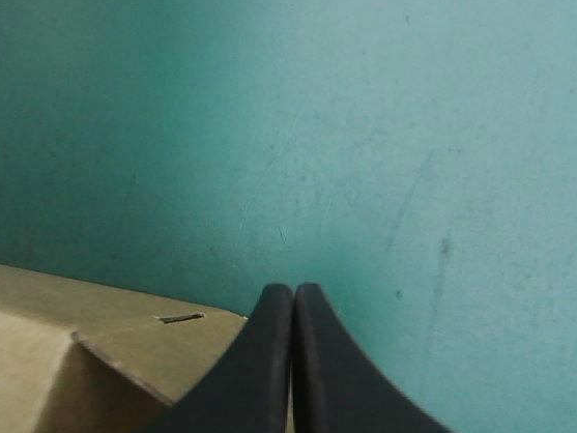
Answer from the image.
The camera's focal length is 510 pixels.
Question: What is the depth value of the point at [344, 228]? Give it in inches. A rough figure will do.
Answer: 12 in

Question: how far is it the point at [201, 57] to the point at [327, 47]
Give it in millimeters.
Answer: 80 mm

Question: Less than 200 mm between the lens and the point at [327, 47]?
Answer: No

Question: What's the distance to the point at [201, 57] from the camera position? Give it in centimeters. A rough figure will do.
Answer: 32 cm

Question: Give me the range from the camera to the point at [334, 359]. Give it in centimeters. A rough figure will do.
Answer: 9 cm

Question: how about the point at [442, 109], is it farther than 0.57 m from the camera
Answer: No

